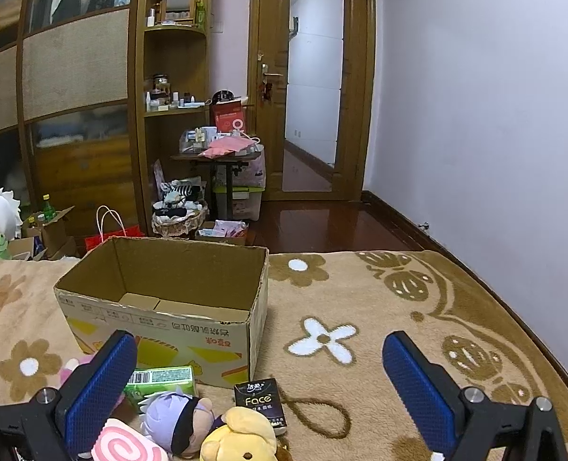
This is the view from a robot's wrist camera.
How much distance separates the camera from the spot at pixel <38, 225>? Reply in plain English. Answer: 952 millimeters.
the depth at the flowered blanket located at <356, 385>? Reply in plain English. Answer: 298 millimeters or so.
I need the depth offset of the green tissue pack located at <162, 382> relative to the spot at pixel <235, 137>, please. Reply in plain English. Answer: Roughly -1011 millimeters.
